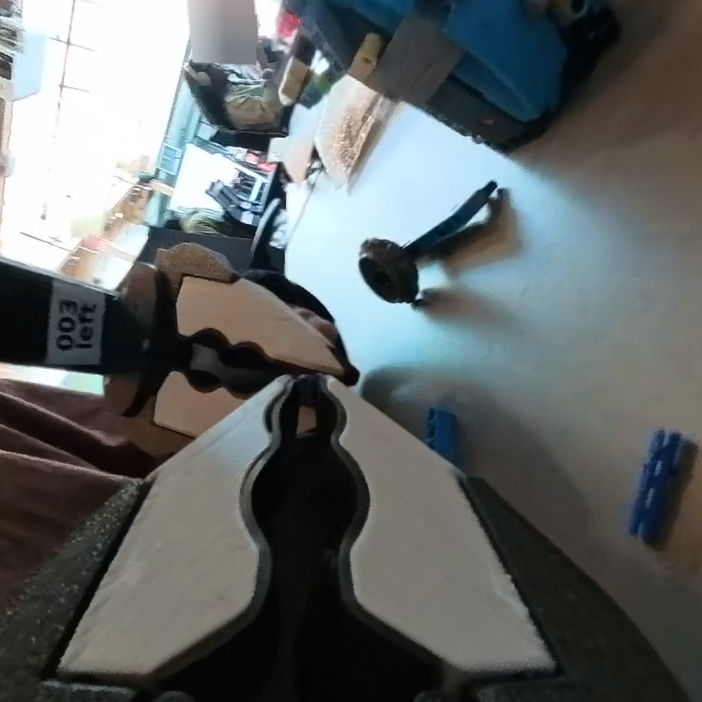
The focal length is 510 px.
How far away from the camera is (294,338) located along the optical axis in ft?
0.55

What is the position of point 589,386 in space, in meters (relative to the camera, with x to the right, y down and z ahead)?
(0.065, 0.012, 0.148)

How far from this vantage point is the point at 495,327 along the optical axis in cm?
20.2

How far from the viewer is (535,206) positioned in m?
0.21

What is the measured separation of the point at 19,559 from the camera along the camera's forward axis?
239 mm

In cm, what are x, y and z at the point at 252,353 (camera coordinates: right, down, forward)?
(-3.6, 0.3, 17.8)

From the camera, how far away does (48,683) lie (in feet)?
0.17

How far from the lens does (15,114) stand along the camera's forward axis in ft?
15.75

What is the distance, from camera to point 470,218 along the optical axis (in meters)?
0.24

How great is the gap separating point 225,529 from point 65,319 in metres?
0.20

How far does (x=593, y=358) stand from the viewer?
15.1 centimetres

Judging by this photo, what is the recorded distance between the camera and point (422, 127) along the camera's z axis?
39.5 centimetres

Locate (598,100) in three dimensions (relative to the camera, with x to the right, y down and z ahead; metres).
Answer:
(0.086, -0.085, 0.206)
